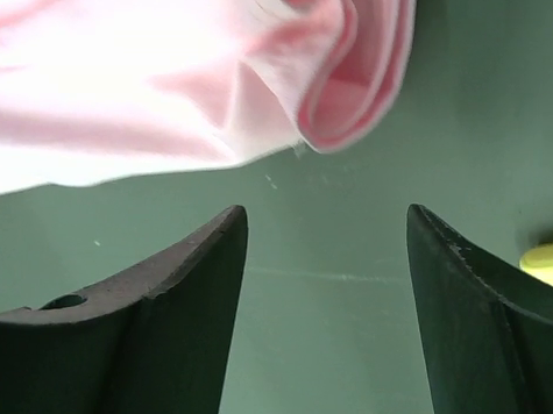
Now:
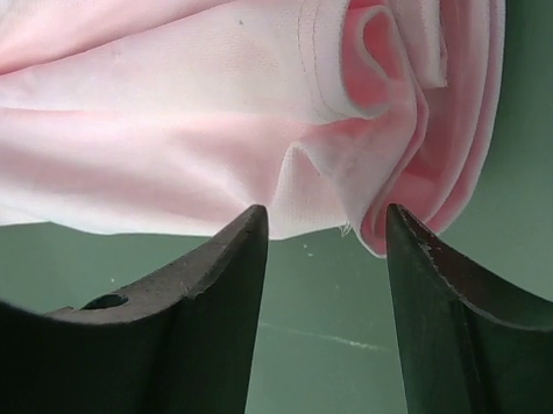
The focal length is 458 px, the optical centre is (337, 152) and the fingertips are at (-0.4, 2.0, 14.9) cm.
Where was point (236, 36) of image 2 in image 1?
out of view
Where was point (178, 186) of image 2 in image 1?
[144, 124]
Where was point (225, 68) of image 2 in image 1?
out of view
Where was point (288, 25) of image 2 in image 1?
out of view
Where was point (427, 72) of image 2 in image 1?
out of view
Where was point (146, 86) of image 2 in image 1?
[112, 25]
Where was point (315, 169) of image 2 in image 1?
[263, 83]
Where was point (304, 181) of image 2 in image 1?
[254, 98]
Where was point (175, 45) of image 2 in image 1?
out of view
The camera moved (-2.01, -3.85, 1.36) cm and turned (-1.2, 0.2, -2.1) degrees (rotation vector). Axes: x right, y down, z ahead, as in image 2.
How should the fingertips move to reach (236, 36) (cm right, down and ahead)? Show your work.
Same point in image 1: out of view, so can't triangulate
Estimated depth: about 15.3 cm
Right of the camera = (x - centre x) * depth / focal length = (236 - 337) * 15.3 / 458 = -3.4 cm
Down from the camera = (y - centre y) * depth / focal length = (36 - 152) * 15.3 / 458 = -3.9 cm
From the fingertips = (right, down, depth) - fingertips = (-3.4, -3.9, 15.3) - (-0.4, 2.0, 14.9) = (-3.0, -5.9, 0.4) cm
Between the fingers? no
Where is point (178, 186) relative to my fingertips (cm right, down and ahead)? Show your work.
Same point in image 1: (144, 124)
Lens distortion: small
Without the rotation = (144, 124) rotated by (1.2, -0.2, 2.1) degrees = (143, 107)
Parallax in y = 107 - 186 = -79 px
Pixels from centre = 107 - 152 = -45 px
Depth = (focal length * move down - pixels from centre * move ahead) / parallax = (458 * (-3.85) - (-45) * 1.36) / (-79) = (-1763.3 - (-61.2)) / (-79) = -1702.1 / (-79) = 21.5 cm
Right of the camera = (x - centre x) * depth / focal length = (178 - 337) * 21.5 / 458 = -7.5 cm
Down from the camera = (y - centre y) * depth / focal length = (186 - 152) * 21.5 / 458 = 1.6 cm
From the fingertips = (right, down, depth) - fingertips = (-7.5, 1.6, 21.5) - (-0.4, 2.0, 14.9) = (-7.1, -0.4, 6.6) cm
Between the fingers? no
